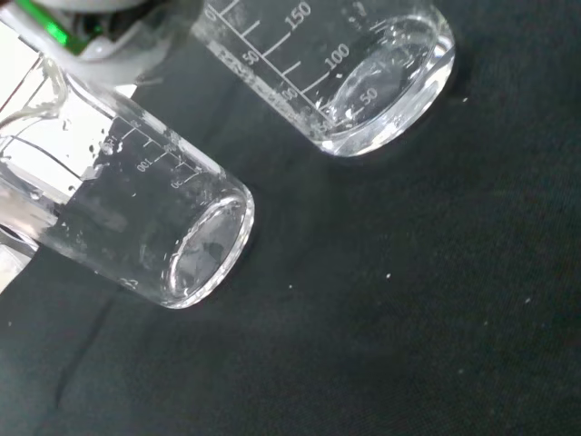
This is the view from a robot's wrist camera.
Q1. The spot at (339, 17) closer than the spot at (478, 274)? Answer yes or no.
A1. No

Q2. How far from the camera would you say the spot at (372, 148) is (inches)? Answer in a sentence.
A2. I'd say 7.8 inches.

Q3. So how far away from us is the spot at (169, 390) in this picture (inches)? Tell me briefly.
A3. Around 8.1 inches.

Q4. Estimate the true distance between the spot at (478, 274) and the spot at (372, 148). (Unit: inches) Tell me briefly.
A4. approx 3.0 inches

